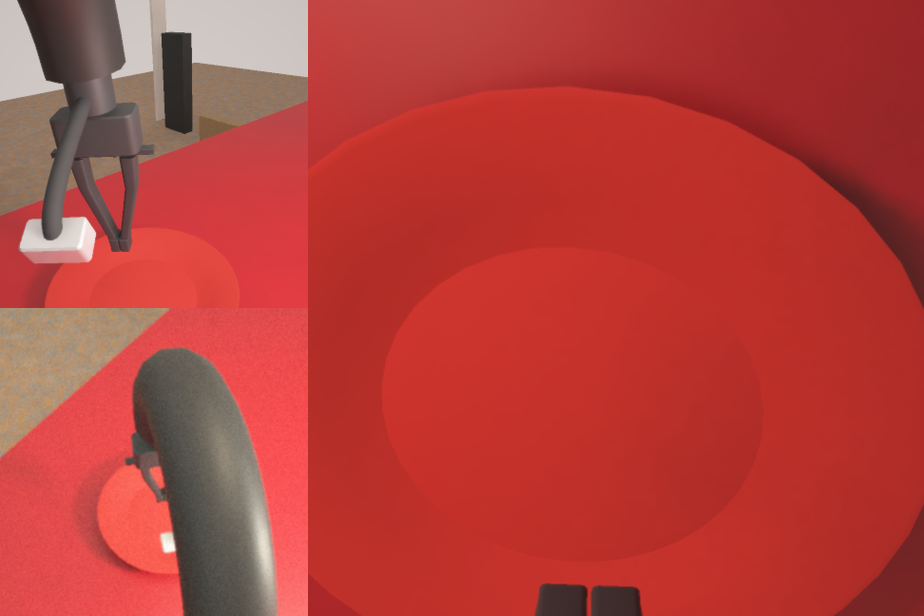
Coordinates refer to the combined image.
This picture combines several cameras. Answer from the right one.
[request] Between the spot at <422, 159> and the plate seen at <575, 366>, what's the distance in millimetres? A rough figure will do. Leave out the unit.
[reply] 90
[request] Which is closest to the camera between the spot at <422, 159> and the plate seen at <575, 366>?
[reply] spot at <422, 159>
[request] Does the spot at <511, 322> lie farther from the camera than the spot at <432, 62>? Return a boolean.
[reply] true
